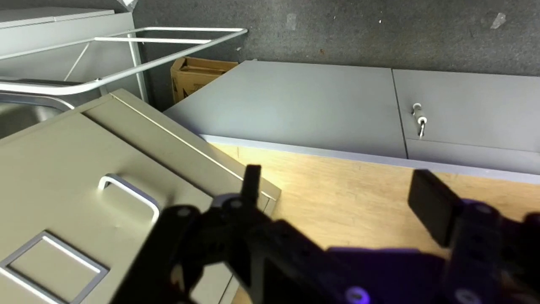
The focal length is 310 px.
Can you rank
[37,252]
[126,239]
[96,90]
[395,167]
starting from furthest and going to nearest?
[96,90] > [395,167] > [126,239] > [37,252]

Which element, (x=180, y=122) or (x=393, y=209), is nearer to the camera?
(x=393, y=209)

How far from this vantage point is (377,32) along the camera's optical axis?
1154 millimetres

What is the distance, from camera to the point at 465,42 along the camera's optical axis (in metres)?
1.097

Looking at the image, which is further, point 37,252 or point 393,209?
point 393,209

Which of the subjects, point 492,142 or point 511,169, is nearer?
point 511,169

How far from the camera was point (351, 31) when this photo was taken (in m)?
1.175

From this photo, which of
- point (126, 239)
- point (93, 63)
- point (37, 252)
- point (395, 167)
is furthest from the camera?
point (93, 63)

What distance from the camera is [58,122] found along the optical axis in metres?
0.433

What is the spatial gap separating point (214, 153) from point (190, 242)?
0.458 meters

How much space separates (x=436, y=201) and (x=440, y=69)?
120.9 centimetres

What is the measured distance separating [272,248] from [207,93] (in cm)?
80.0

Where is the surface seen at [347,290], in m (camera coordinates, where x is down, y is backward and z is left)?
(0.031, -0.070, -0.017)

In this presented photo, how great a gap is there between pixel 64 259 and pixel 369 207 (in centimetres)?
44.5

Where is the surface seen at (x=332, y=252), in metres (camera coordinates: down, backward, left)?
(0.030, -0.093, -0.018)

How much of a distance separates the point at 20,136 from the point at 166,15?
112.4 centimetres

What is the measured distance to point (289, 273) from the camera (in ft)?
0.269

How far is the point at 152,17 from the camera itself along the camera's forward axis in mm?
1364

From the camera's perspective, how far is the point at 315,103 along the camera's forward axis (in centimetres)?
78.5

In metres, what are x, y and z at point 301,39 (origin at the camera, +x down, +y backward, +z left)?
(-0.456, -1.239, -0.118)

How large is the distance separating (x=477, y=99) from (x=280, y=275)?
0.924 m

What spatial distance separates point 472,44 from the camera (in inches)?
43.13

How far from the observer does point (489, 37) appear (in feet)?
3.519
